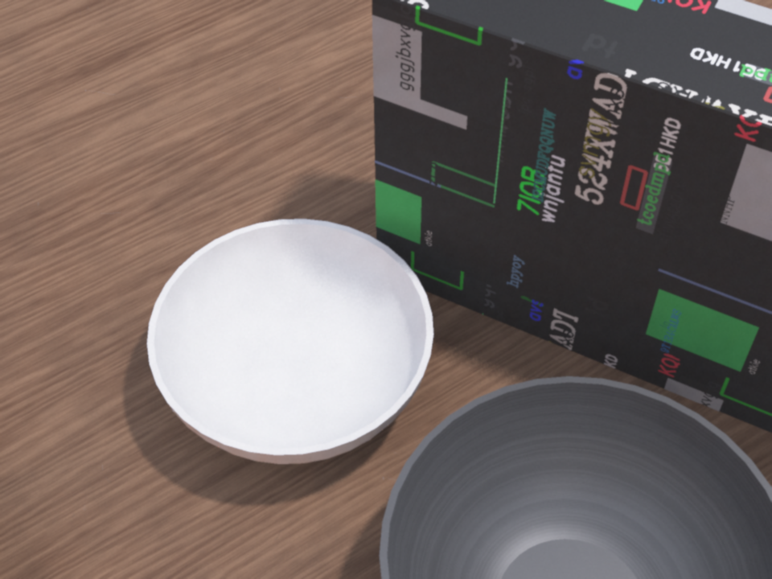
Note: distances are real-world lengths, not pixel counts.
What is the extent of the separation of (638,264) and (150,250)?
0.849 feet

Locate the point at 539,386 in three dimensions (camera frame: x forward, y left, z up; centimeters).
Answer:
(51.9, -6.6, -4.1)

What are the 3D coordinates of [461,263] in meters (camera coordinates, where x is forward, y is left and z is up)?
(0.589, -0.037, 0.013)

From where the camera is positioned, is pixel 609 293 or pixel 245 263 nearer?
pixel 609 293

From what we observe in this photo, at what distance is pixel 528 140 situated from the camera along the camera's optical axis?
503mm

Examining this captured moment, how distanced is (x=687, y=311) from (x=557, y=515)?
0.351 feet

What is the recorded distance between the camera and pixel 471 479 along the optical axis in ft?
1.739

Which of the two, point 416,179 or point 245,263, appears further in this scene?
point 245,263

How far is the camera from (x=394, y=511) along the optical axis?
19.11 inches

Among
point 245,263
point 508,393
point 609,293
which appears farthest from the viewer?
point 245,263

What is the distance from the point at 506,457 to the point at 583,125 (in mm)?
151

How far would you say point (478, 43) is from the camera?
47.6 centimetres

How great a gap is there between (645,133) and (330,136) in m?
0.256

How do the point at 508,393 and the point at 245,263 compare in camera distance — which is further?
the point at 245,263

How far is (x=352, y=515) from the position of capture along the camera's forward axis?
0.549 m

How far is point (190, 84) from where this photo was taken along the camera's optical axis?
71.4cm

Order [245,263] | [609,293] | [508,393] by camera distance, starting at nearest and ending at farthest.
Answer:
1. [508,393]
2. [609,293]
3. [245,263]

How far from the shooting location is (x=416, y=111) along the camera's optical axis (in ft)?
1.716

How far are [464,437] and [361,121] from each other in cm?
24.2

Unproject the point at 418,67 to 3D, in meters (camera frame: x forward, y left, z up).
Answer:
(0.502, -0.013, 0.092)

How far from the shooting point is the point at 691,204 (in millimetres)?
486

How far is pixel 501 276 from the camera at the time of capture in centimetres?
58.2

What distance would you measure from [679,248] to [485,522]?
0.145 m
